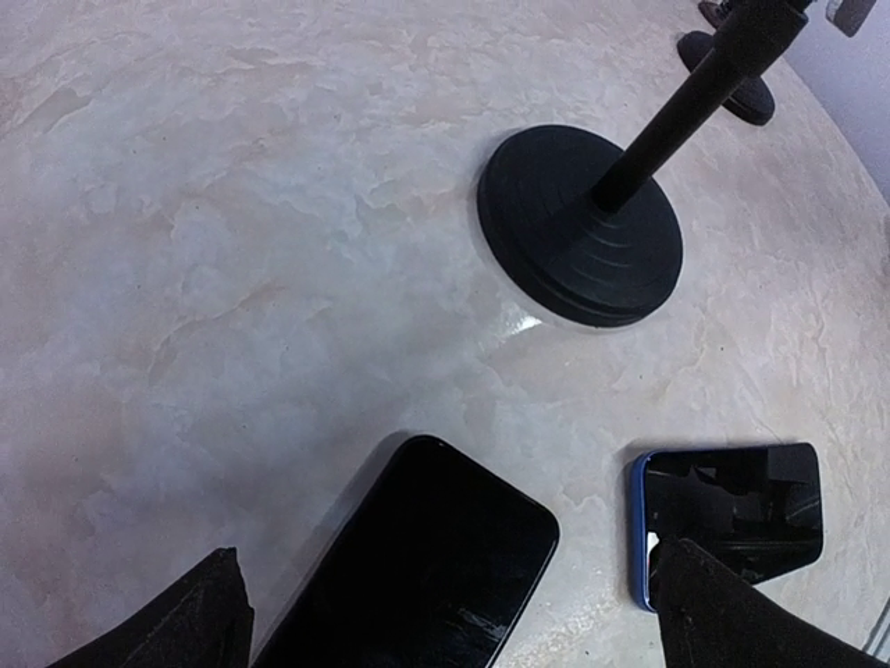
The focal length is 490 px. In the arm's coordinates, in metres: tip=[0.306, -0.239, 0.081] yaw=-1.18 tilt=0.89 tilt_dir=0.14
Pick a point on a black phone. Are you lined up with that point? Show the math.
Black phone: at (427, 578)
Where the gripper would land, going straight down: (395, 560)
Gap right in the picture: about 0.011 m
Gap up in the picture: about -0.007 m
Picture right, in the arm's axes = (cos(yaw), sin(yaw)) = (cos(-1.18), sin(-1.18)) = (0.381, -0.925)
Picture up, in the arm's axes = (-sin(yaw), cos(yaw)) = (0.925, 0.381)
Move = gap right * picture right + gap up * picture up = 0.011 * (0.381, -0.925) + (-0.007) * (0.925, 0.381) = (-0.002, -0.013) m
Target = tip + move = (0.306, -0.239) + (-0.002, -0.013) = (0.304, -0.252) m
Distance to move = sqrt((-0.002)^2 + (-0.013)^2) = 0.013 m
Lined up (within 0.02 m)? 0.013 < 0.02, so yes
